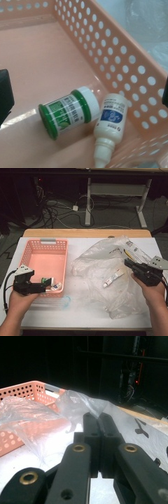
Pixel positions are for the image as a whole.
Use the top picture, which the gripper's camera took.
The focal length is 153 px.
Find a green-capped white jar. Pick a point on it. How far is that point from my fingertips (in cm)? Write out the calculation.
Where the fingertips would meet: pixel (87, 77), depth ≈ 10.8 cm
Green-capped white jar: pixel (69, 111), depth ≈ 14.7 cm
Ahead = object depth - fingertip depth = 14.7 - 10.8 = 3.9 cm
Right of the fingertips ≈ -1.5 cm
Down from the fingertips ≈ 3.1 cm
Straight-line distance = √(ahead² + right² + down²) = √(3.9² + (-1.5)² + 3.1²) = 5.2 cm
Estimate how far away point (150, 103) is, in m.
0.156
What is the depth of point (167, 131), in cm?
12.8
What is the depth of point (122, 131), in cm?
15.5
